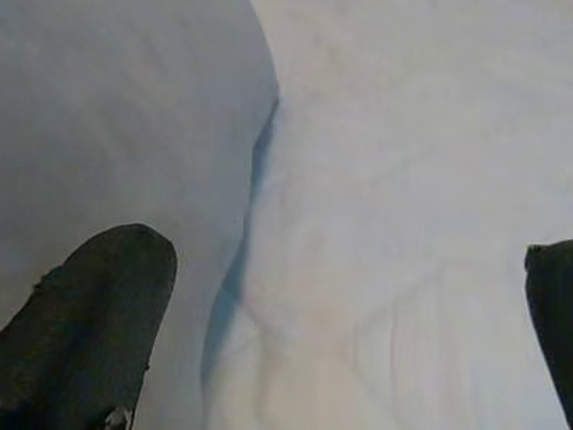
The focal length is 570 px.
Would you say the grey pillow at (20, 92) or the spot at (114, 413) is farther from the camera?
The grey pillow at (20, 92)
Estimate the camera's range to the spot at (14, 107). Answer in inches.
6.5 inches
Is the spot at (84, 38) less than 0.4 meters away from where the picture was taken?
Yes
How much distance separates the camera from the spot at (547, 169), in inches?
15.3 inches
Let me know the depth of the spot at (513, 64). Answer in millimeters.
513 millimeters
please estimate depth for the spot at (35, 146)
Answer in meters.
0.164 meters
